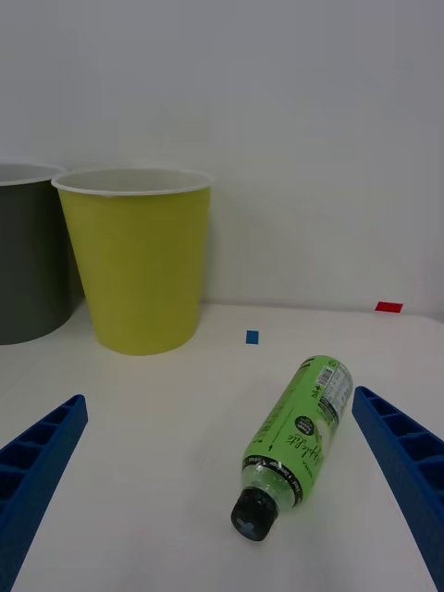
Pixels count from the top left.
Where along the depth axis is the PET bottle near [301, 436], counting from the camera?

about 311 mm

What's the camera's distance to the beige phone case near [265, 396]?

can't see any beige phone case

